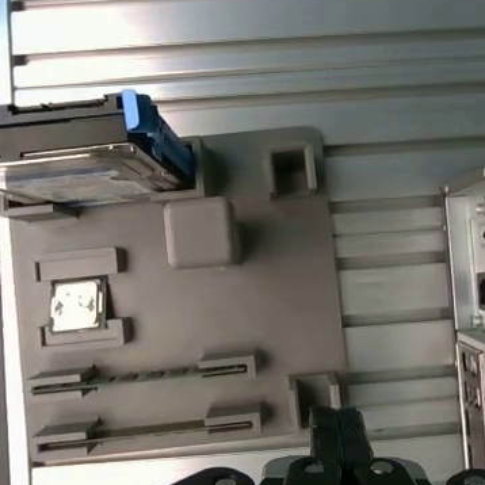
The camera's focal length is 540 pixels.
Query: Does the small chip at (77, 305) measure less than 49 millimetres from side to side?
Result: yes
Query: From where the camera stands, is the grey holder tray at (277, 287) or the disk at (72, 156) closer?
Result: the disk
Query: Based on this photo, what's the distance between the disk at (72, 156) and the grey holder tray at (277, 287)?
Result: 175 millimetres
